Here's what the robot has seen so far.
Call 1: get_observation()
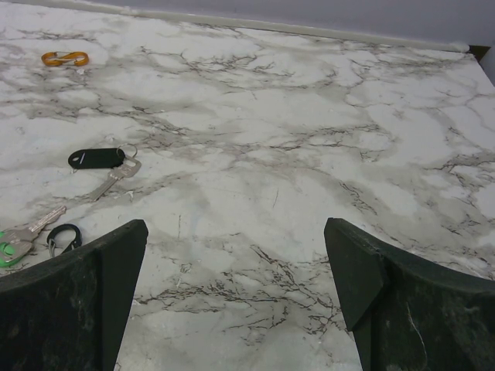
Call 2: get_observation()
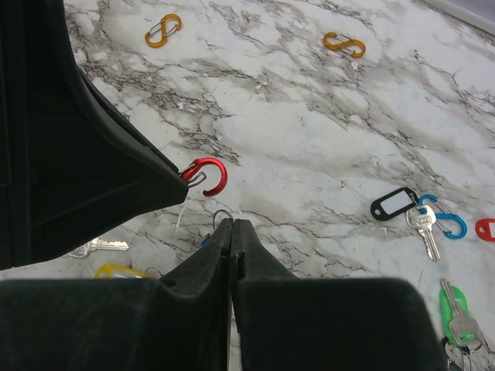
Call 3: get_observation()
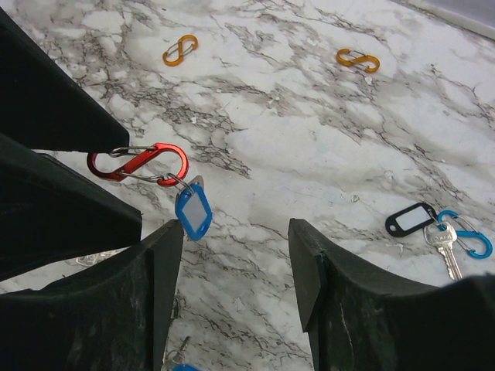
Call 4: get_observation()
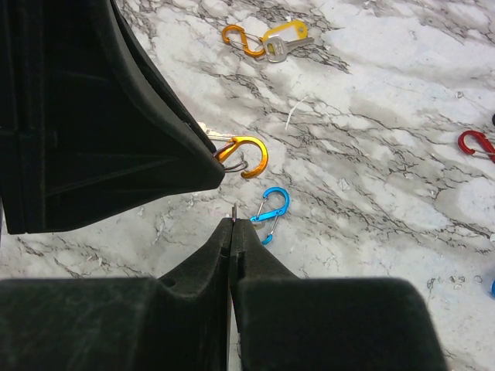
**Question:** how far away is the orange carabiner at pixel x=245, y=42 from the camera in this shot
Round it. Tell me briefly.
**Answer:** 31 cm from the camera.

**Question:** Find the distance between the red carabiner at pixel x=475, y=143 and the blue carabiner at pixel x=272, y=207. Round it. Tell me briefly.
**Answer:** About 19 cm, straight-line.

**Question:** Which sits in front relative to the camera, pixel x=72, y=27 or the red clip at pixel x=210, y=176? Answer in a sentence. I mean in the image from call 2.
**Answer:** Pretty sure it's the red clip at pixel x=210, y=176.

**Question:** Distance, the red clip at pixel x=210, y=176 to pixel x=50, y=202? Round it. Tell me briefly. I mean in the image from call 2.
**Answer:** About 19 cm apart.

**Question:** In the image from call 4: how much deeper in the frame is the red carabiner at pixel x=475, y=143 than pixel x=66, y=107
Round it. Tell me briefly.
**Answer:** By about 18 cm.

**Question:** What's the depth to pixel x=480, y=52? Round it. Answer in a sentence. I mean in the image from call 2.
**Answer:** The depth is 37 cm.

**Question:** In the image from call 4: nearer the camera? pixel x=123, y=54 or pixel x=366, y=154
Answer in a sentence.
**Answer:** Pixel x=123, y=54 is closer.

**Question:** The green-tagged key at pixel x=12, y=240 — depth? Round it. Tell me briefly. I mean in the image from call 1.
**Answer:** About 22 cm.

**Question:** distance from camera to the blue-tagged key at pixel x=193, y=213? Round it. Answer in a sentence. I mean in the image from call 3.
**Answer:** The depth is 18 cm.

